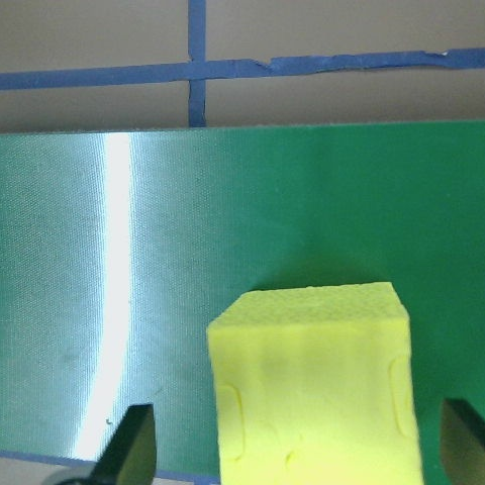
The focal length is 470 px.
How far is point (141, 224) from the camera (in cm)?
20.2
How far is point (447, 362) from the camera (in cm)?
18.4
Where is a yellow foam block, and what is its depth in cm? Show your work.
Location: (313, 389)
Edges: (216, 397), (411, 382)
Apparent size = √((411 − 216)² + (397 − 382)²) = 196 px
Actual size ≈ 5.8 cm
Distance from the camera = focal length × actual size / apparent size = 470 × 5.8 / 196 = 13.9 cm
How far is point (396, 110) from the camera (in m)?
0.245
